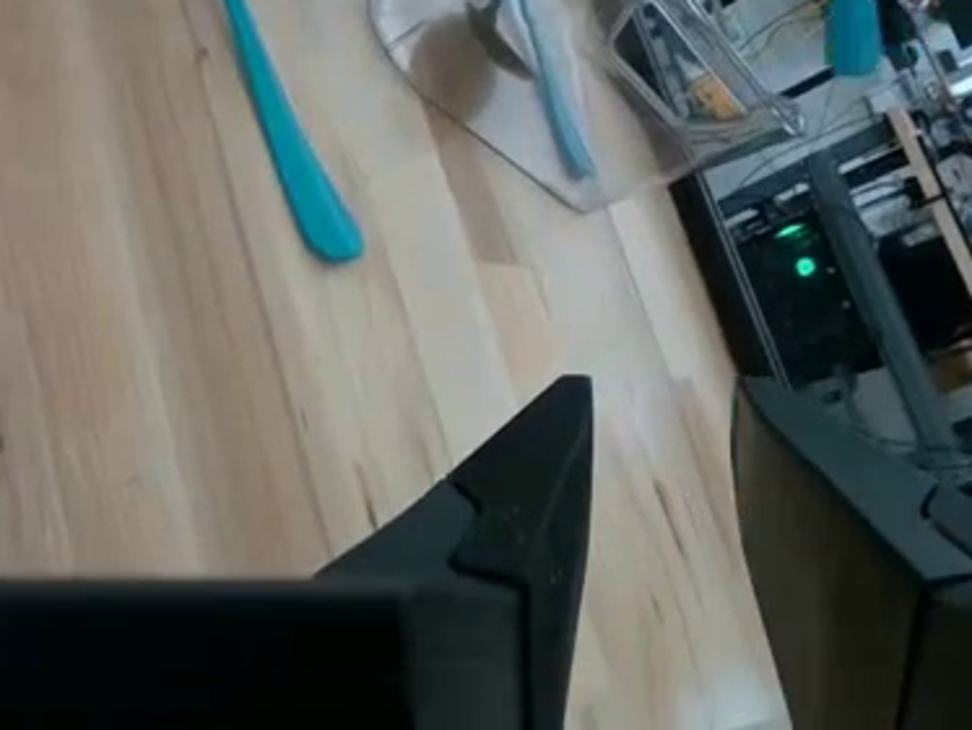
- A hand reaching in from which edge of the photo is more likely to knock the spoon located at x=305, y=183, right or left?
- left
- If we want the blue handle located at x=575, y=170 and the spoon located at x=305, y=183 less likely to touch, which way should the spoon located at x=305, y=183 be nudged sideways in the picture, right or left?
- left
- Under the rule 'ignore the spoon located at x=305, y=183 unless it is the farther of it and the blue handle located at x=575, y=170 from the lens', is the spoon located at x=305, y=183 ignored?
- yes
